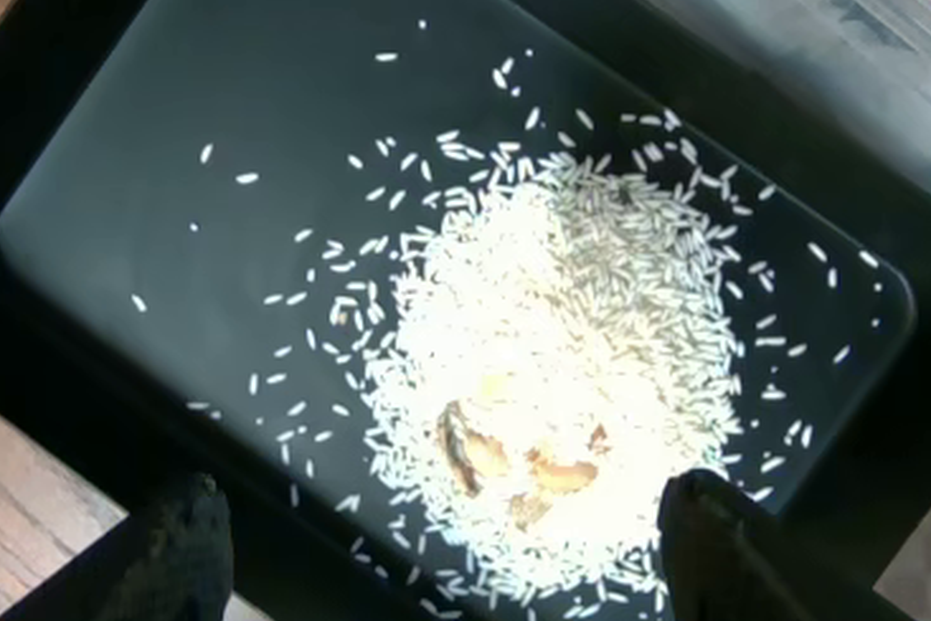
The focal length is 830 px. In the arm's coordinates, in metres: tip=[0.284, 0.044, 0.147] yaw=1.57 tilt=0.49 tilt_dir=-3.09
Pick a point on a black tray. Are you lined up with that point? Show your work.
Black tray: pixel (11, 302)
Where the gripper would land: (446, 354)
Offset right in the image ≈ -0.137 m
Offset up in the image ≈ 0.013 m
Image right, in the arm's axes = (cos(yaw), sin(yaw)) = (cos(1.57), sin(1.57)) = (0.001, 1.000)
Image up, in the arm's axes = (-sin(yaw), cos(yaw)) = (-1.000, 0.001)
Move = offset right × image right + offset up × image up = -0.137 × (0.001, 1.000) + 0.013 × (-1.000, 0.001) = (-0.013, -0.137) m
Goal = tip + move = (0.284, 0.044) + (-0.013, -0.137) = (0.271, -0.093) m
Length of the move = √((-0.013)² + (-0.137)²) = 0.138 m
Lined up (within 0.02 m)? 0.138 ≥ 0.02, so no
